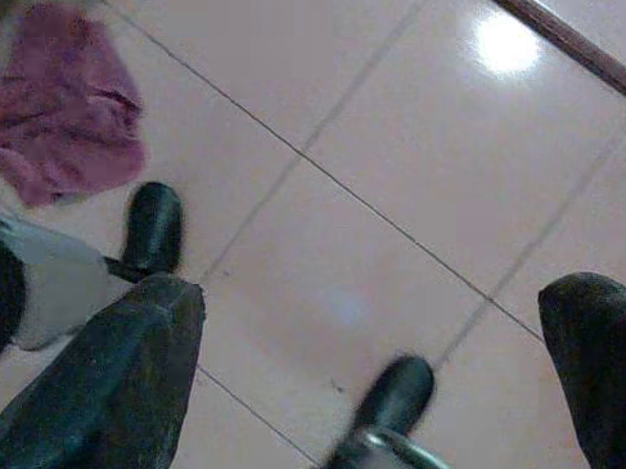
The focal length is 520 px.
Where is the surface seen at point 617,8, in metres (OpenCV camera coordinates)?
(0.366, -0.271, 0.616)

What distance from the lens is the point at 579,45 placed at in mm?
624

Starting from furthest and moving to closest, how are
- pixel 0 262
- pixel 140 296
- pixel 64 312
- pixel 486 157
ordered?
pixel 486 157
pixel 64 312
pixel 0 262
pixel 140 296

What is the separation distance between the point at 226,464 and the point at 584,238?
53.1 centimetres

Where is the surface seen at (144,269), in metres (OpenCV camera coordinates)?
(-0.205, 0.043, 0.636)

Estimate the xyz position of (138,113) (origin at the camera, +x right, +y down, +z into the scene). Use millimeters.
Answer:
(-231, -159, 697)

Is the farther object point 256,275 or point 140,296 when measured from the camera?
point 256,275

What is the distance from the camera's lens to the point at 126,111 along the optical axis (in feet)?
2.286

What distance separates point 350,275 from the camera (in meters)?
0.656

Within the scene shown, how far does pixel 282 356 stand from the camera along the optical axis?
662 millimetres

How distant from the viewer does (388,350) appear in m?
0.643

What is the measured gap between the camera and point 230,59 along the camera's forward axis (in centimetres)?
69.0

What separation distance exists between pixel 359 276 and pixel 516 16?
37.7 cm

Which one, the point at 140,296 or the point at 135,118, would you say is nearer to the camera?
the point at 140,296

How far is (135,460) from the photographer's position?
7.0cm

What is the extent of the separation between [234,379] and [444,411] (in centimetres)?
27.1

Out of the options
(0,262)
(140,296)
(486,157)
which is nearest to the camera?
(140,296)

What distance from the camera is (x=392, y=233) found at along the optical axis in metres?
0.651

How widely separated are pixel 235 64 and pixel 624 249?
54.0 cm

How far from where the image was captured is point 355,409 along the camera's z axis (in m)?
0.643

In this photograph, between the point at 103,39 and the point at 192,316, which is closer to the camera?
the point at 192,316

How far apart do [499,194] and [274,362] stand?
355 millimetres

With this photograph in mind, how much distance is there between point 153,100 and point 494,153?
0.448 m
